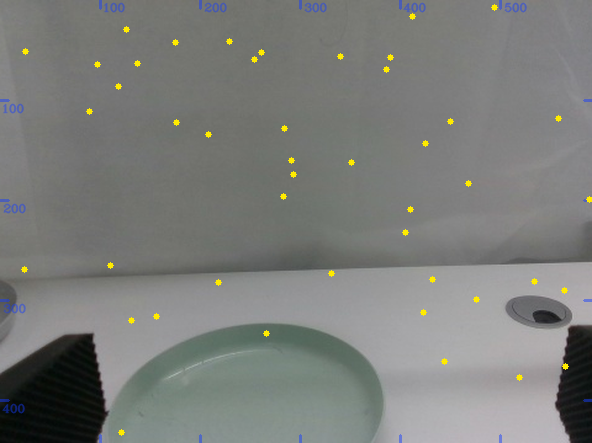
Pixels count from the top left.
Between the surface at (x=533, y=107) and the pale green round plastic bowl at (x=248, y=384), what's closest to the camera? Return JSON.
{"estimate": "pale green round plastic bowl at (x=248, y=384)"}

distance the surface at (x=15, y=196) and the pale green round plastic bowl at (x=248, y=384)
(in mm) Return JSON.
{"estimate_mm": 335}

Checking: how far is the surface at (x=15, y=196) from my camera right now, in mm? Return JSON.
{"estimate_mm": 586}

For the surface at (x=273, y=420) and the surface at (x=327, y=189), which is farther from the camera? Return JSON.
{"estimate": "surface at (x=327, y=189)"}

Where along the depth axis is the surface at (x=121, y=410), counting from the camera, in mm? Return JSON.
{"estimate_mm": 393}

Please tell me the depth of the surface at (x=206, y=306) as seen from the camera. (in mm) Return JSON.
{"estimate_mm": 547}

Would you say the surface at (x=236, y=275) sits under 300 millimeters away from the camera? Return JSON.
{"estimate": false}

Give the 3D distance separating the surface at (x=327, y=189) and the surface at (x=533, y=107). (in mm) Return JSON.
{"estimate_mm": 231}

